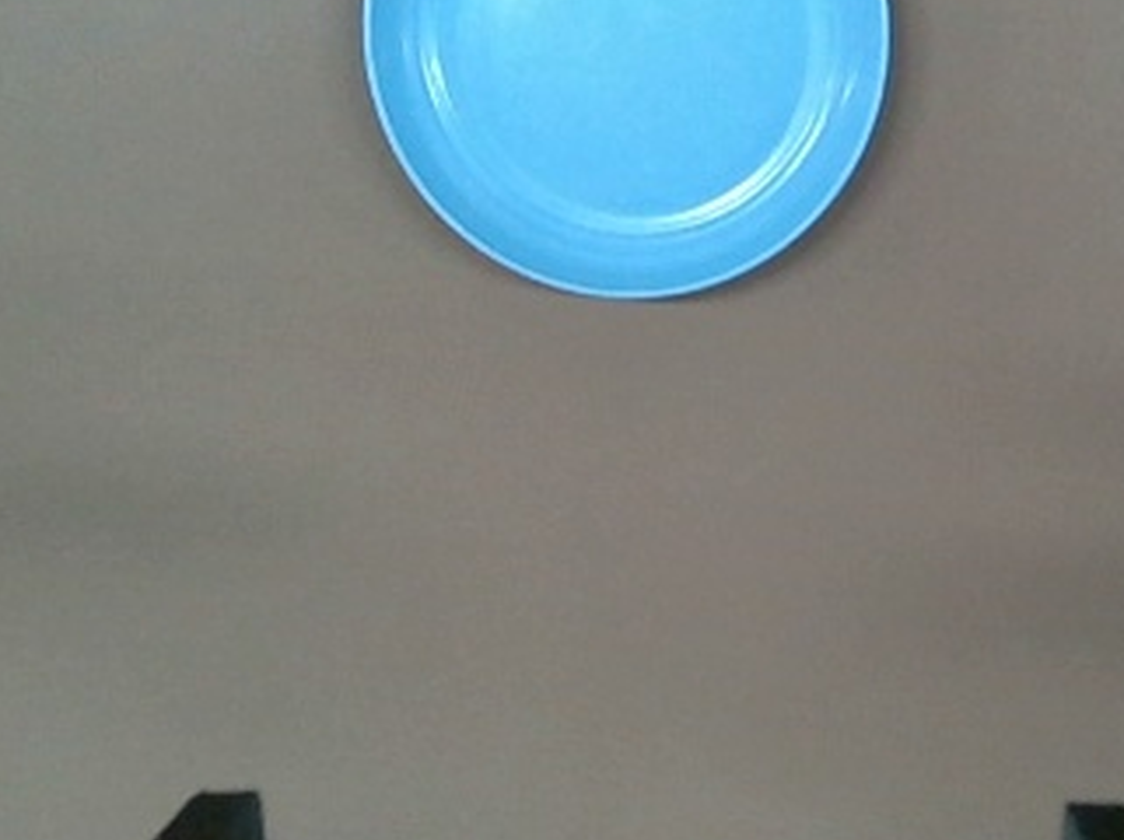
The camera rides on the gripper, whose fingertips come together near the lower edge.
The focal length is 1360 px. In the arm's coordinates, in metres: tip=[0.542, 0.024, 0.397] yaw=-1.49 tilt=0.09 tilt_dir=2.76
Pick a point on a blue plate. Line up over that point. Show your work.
Blue plate: pixel (632, 29)
Spot straight below the gripper: (767, 297)
Offset right in the image ≈ -0.051 m
Offset up in the image ≈ 0.106 m
Image right, in the arm's axes = (cos(yaw), sin(yaw)) = (cos(-1.49), sin(-1.49)) = (0.081, -0.997)
Image up, in the arm's axes = (-sin(yaw), cos(yaw)) = (0.997, 0.081)
Move = offset right * image right + offset up * image up = -0.051 * (0.081, -0.997) + 0.106 * (0.997, 0.081) = (0.102, 0.059) m
New position = tip + move = (0.542, 0.024) + (0.102, 0.059) = (0.644, 0.083) m
Distance to move = sqrt(0.102^2 + 0.059^2) = 0.118 m
Lined up to begin with (within 0.02 m)? 0.118 >= 0.02, so no
